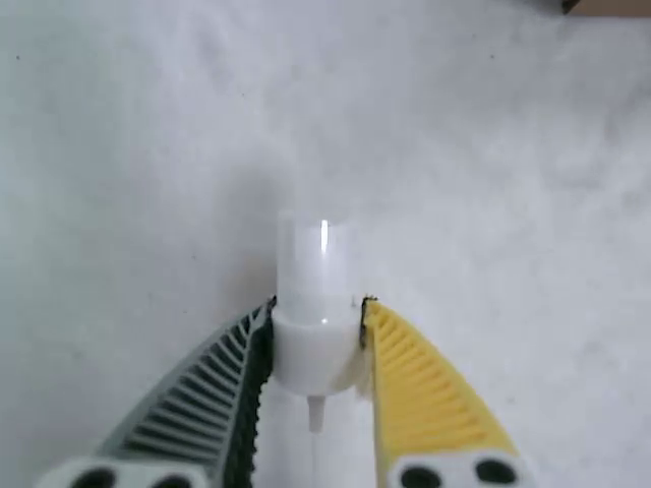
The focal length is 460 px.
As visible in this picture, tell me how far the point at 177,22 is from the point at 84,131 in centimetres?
4.6

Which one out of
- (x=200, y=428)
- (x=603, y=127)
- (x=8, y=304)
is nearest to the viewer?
(x=200, y=428)

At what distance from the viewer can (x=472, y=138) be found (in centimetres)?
13.3

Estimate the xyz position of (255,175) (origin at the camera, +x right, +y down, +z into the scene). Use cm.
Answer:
(-2.2, -2.2, 14.3)

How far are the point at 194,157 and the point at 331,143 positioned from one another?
0.04 meters

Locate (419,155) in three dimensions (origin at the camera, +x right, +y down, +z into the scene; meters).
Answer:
(0.027, -0.027, 0.136)

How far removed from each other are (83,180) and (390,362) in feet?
0.38

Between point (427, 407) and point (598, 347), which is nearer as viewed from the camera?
point (427, 407)

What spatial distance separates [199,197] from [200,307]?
0.117 feet

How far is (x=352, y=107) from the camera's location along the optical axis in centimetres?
13.7

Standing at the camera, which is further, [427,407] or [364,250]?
[364,250]

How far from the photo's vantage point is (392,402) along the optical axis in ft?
0.30

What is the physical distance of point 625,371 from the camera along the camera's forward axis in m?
0.13

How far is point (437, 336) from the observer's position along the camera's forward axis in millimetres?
139

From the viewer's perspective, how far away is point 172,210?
14.8 centimetres

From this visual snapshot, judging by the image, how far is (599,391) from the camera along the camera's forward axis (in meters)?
0.13

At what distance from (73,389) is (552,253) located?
0.16m

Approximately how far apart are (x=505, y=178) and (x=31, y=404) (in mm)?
176

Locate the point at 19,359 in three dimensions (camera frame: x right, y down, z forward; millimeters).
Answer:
(-108, 40, 162)

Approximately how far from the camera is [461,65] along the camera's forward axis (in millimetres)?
132

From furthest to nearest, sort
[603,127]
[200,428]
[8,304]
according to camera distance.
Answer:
[8,304], [603,127], [200,428]

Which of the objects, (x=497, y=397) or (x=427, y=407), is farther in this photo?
(x=497, y=397)

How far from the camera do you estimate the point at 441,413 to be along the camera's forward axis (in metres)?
0.09
